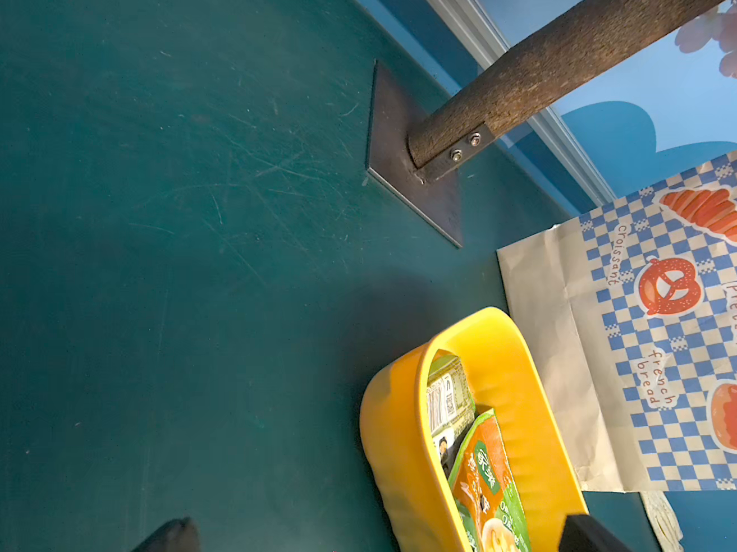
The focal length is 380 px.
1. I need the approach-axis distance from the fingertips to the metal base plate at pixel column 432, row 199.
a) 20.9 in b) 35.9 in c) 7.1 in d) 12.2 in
d
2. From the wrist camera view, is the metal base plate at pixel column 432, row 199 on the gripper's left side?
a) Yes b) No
b
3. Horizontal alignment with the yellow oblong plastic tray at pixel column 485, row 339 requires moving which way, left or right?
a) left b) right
b
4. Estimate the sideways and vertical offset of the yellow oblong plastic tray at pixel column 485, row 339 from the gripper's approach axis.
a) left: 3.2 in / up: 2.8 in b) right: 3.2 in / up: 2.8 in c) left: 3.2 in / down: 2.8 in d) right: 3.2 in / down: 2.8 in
d
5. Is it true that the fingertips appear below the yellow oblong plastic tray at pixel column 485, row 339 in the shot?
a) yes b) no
a
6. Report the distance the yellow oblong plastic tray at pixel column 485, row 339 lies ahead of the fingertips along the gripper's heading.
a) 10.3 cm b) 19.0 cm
b
